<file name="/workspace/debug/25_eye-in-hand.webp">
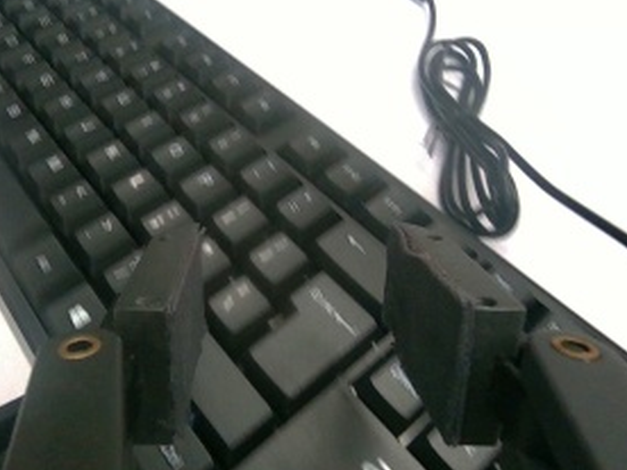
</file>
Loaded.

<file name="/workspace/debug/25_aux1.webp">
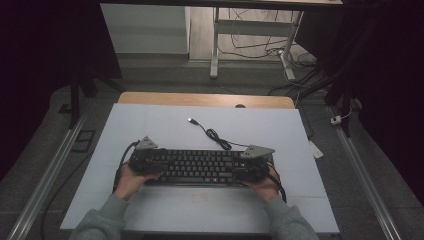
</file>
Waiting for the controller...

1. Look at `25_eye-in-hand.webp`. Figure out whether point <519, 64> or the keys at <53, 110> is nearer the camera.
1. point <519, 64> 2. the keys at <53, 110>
2.
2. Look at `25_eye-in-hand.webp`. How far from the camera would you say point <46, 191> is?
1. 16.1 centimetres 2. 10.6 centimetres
1.
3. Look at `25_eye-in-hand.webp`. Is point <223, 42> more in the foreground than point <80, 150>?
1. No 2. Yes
1.
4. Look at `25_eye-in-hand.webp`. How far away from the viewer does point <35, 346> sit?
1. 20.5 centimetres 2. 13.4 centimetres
2.
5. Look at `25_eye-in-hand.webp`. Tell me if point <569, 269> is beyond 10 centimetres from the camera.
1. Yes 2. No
1.
